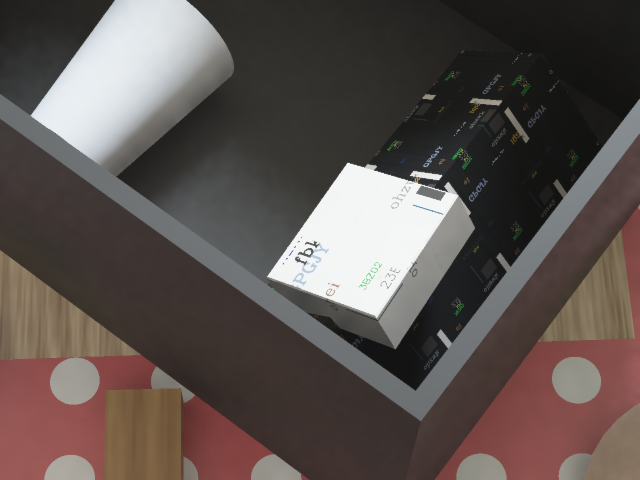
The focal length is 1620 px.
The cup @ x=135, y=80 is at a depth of 90.0 centimetres.
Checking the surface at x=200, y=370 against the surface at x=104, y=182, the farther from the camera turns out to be the surface at x=200, y=370.
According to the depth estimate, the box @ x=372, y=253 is 80.7 centimetres from the camera.
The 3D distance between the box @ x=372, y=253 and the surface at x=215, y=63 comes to 18.1 centimetres.
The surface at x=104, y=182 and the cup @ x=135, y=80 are 19.6 centimetres apart.
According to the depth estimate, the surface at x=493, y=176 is 87.1 centimetres from the camera.
